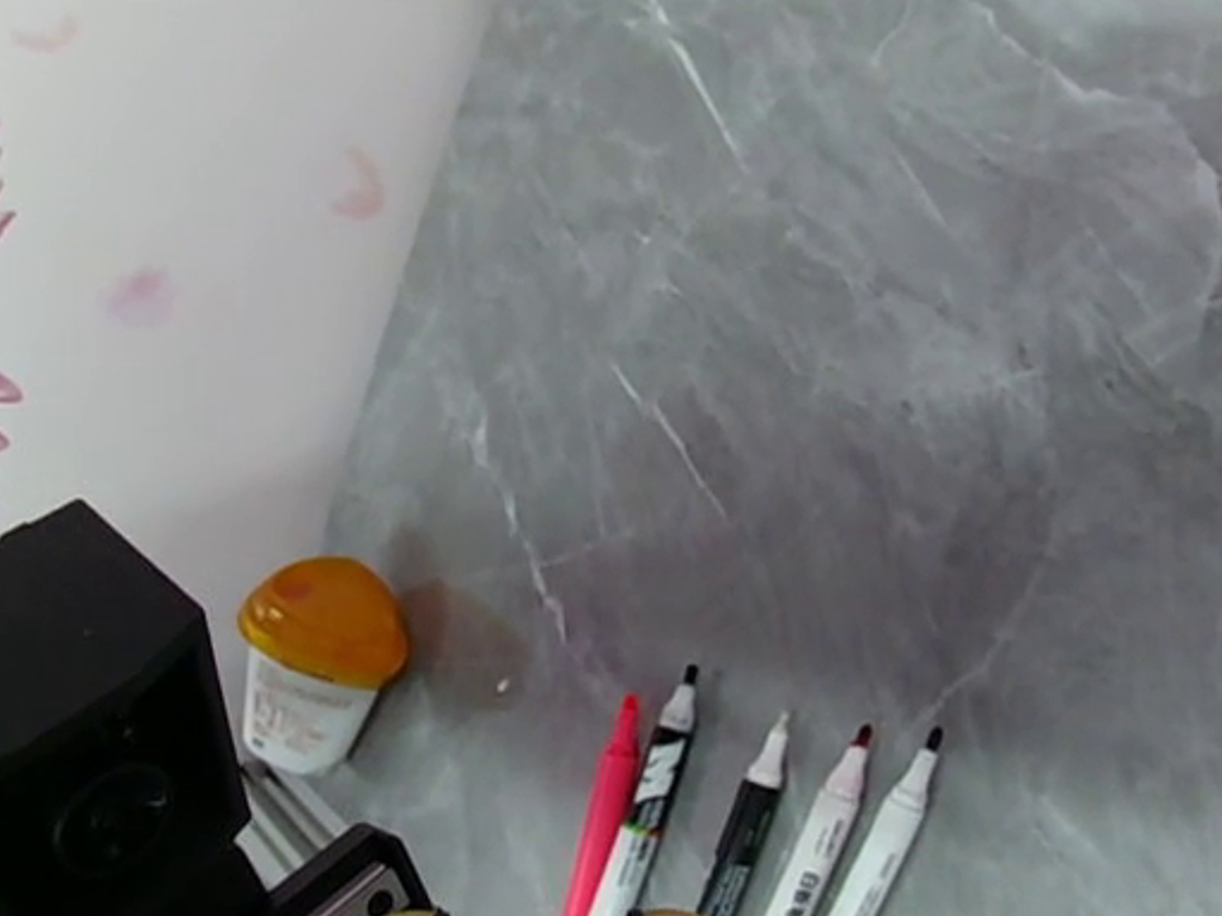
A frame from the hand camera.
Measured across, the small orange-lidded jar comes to 85 millimeters.
